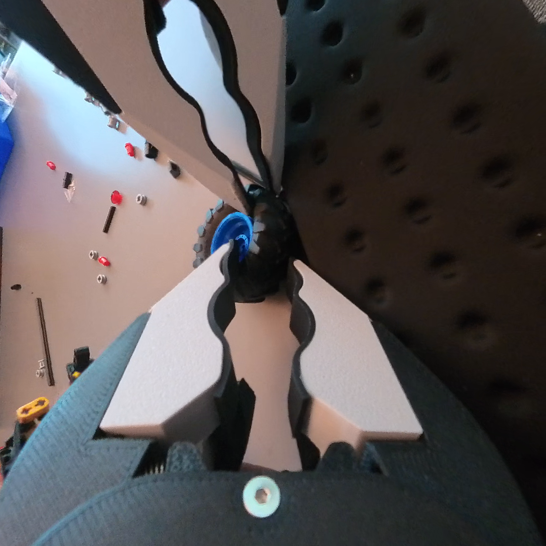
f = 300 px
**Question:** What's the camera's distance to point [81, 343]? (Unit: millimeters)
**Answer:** 260 millimeters

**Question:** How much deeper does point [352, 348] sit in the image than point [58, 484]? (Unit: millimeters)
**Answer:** 31 millimeters

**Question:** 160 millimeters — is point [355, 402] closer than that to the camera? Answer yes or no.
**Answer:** yes

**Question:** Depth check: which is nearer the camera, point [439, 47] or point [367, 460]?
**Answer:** point [367, 460]

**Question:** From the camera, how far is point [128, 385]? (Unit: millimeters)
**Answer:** 70 millimeters

